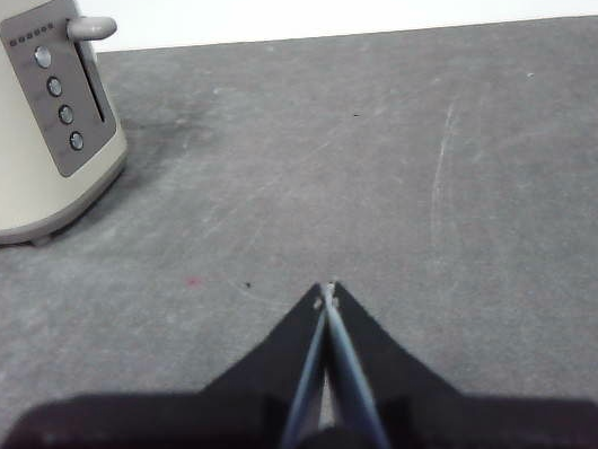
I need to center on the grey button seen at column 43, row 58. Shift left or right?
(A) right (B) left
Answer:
B
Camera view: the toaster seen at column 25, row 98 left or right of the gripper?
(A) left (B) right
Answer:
A
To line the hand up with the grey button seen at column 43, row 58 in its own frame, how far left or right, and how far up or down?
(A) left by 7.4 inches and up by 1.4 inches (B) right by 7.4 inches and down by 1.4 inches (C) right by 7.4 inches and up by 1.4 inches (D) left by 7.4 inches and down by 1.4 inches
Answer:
A
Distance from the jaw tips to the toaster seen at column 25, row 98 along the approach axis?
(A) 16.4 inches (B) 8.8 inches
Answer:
B
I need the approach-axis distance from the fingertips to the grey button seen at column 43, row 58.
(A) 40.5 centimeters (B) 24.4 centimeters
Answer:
B
